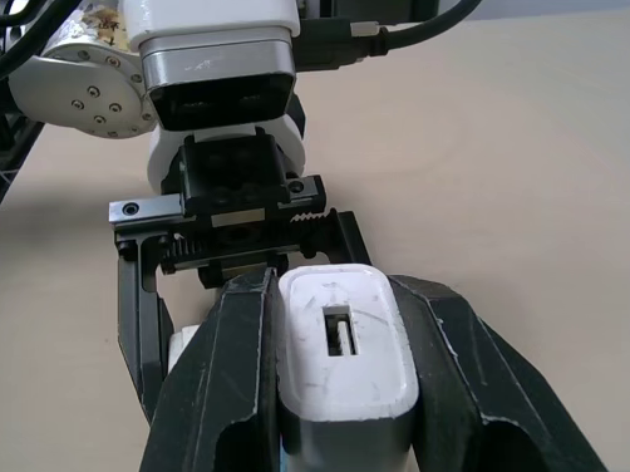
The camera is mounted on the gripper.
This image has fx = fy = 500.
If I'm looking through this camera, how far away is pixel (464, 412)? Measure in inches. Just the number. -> 2.4
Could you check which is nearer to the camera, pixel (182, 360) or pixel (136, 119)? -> pixel (182, 360)
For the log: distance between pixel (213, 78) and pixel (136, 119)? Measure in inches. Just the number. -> 4.8
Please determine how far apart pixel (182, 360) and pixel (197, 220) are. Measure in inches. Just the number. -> 4.0
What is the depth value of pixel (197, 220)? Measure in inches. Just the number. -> 6.4
